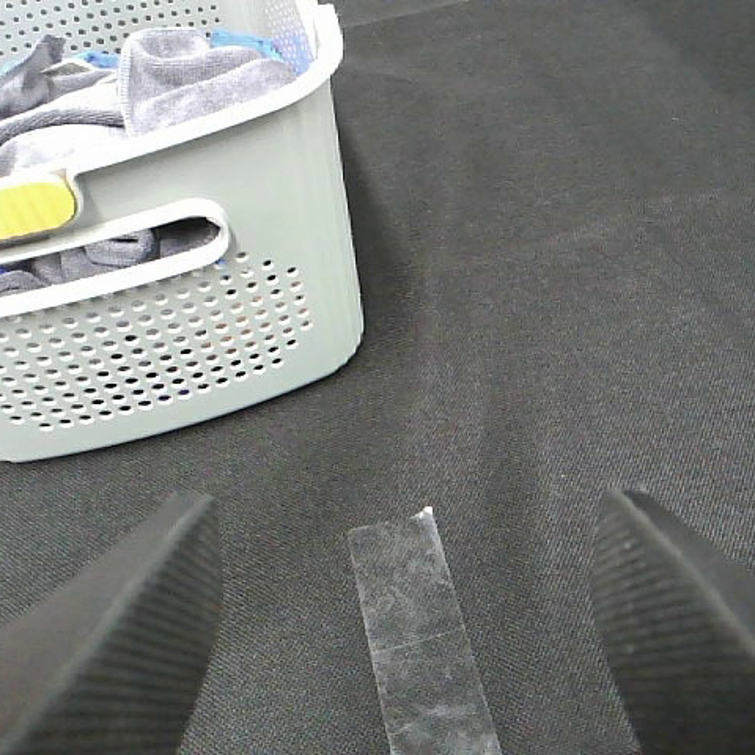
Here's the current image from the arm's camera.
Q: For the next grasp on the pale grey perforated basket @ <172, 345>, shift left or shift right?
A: left
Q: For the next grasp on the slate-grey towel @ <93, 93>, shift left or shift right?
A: left
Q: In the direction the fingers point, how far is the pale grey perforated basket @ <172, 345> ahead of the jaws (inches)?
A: around 10.2 inches
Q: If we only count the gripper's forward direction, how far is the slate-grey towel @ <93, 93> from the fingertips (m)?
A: around 0.390 meters
